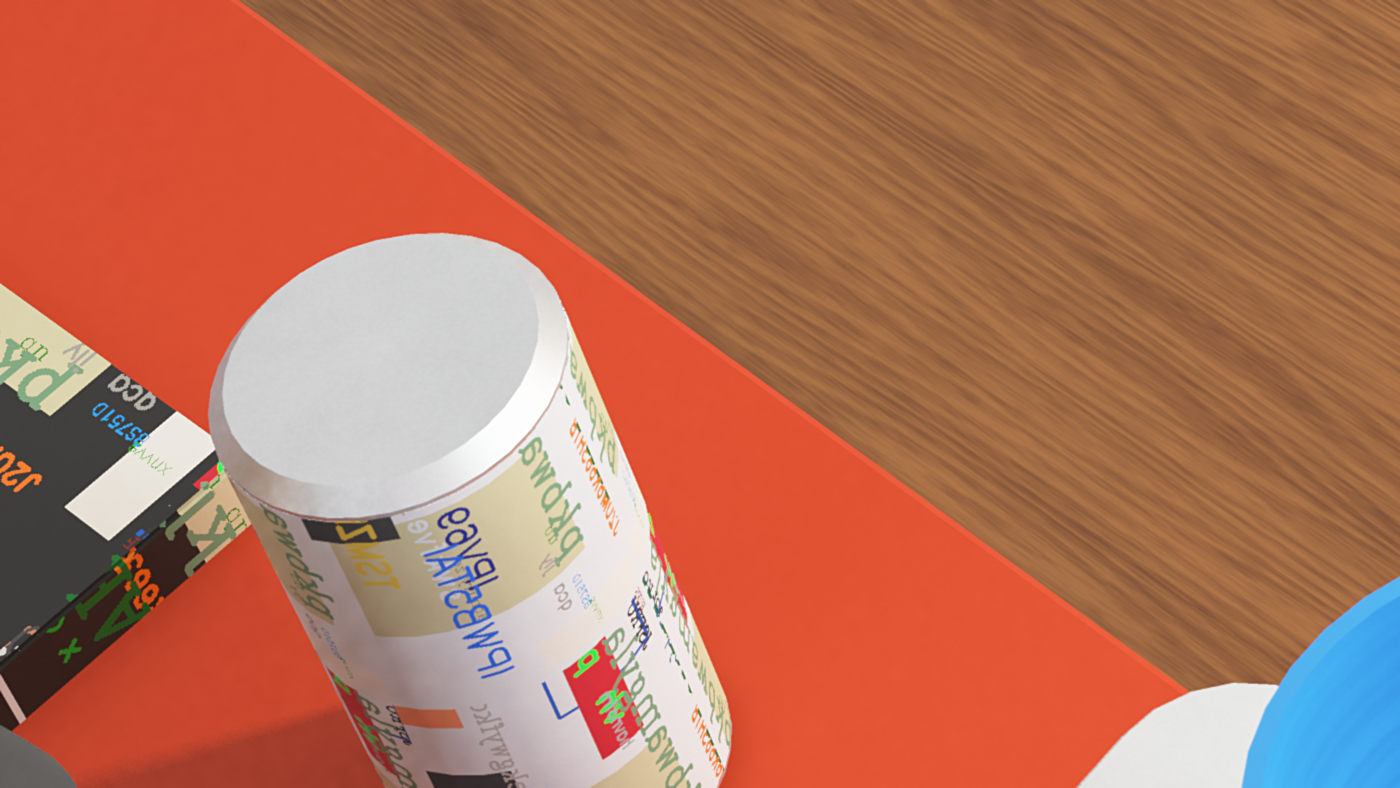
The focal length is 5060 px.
<question>how far apart the spot at pixel 460,438 and the can near 464,526
(Unit: cm) Reply in plain English.</question>
<answer>Close to 1.6 cm.</answer>
<question>Depth check: is the spot at pixel 381,231 in front of the can near 464,526 from the camera's point of view?</question>
<answer>No</answer>
<question>Is the spot at pixel 577,323 further back in the scene than the spot at pixel 540,683?</question>
<answer>Yes</answer>
<question>Judging from the image, how far is the spot at pixel 520,288 from the spot at pixel 577,323? (Unit: cm) Reply in plain English.</question>
<answer>Best guess: 16.5 cm.</answer>
